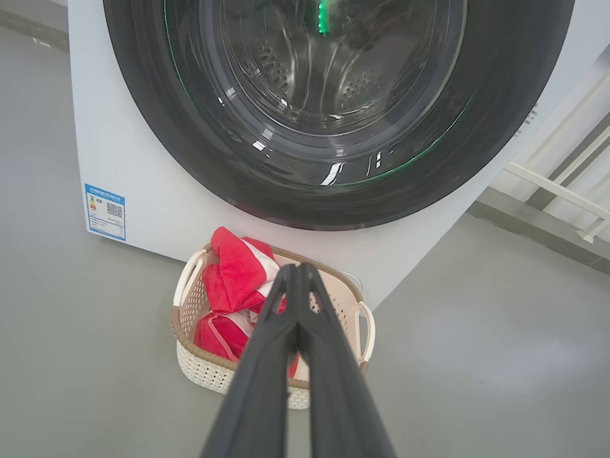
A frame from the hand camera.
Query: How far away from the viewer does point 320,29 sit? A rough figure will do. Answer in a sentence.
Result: Measured from the camera, point 320,29 is 0.40 m away.
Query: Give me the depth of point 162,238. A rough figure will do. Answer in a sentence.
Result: Point 162,238 is at a depth of 0.59 m.
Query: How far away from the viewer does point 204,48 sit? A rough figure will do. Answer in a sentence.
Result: As far as I can tell, point 204,48 is 0.41 m from the camera.
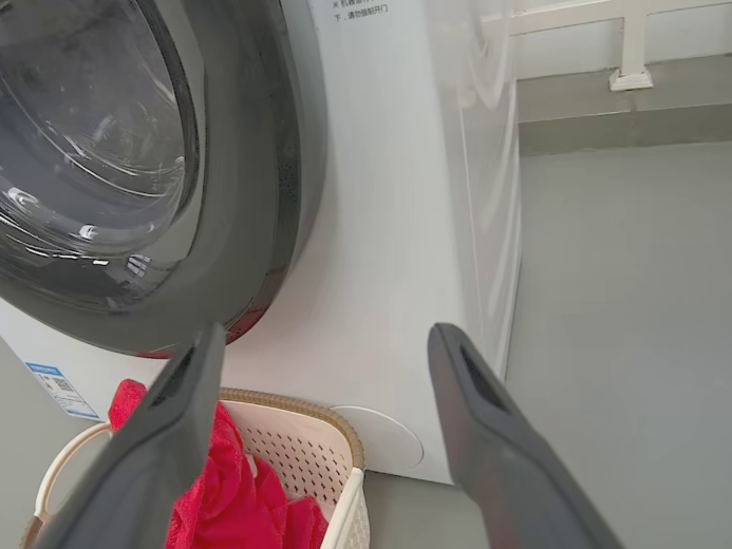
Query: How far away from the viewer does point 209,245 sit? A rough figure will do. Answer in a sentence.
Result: Measured from the camera, point 209,245 is 0.36 m away.
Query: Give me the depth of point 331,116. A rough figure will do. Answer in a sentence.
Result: Point 331,116 is at a depth of 0.32 m.
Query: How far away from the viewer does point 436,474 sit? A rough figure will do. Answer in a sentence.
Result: As far as I can tell, point 436,474 is 0.53 m from the camera.
